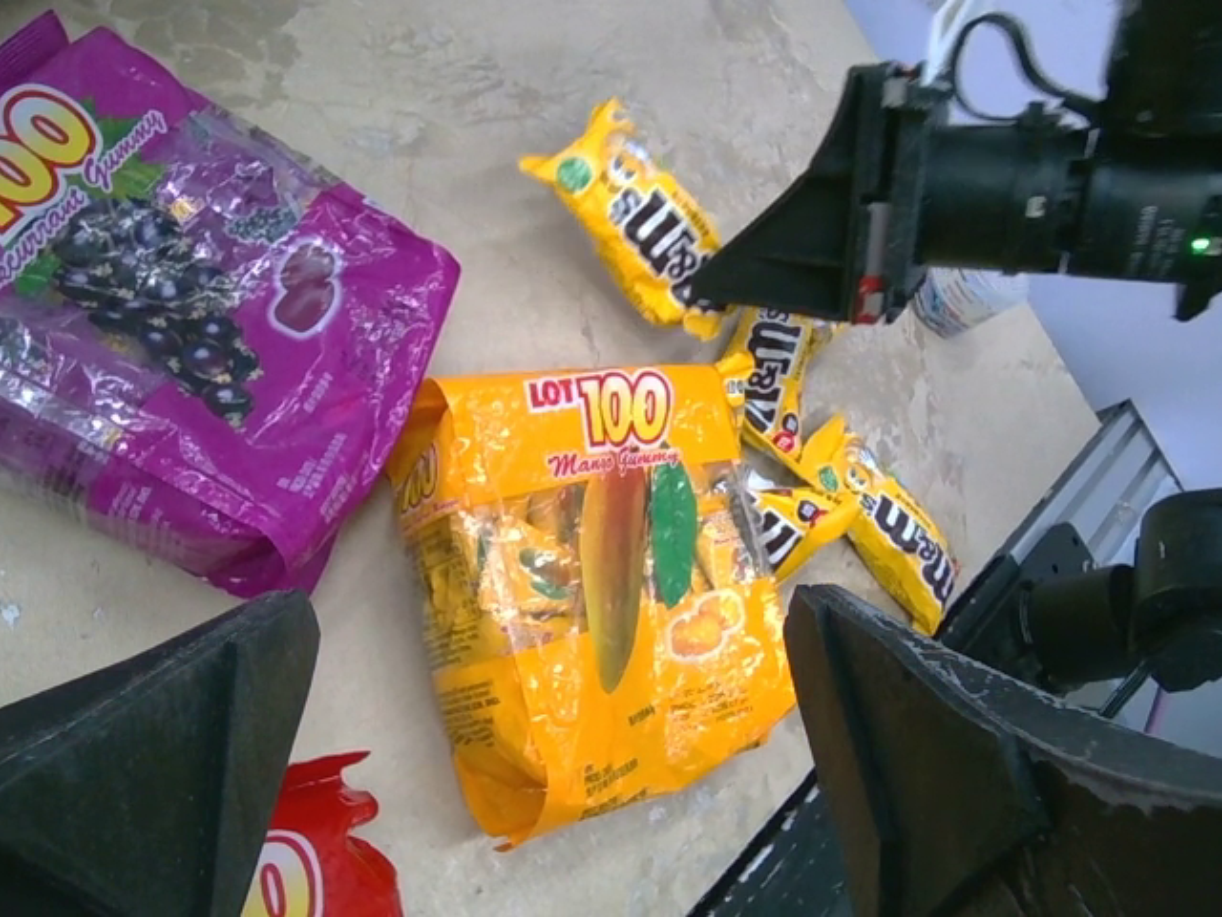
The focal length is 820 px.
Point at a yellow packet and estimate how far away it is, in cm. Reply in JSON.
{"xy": [648, 228], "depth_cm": 37.1}
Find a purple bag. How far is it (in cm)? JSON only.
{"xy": [92, 285], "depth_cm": 24.5}
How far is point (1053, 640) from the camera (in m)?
0.47
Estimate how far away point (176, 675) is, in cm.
10.0
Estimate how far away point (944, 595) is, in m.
0.45
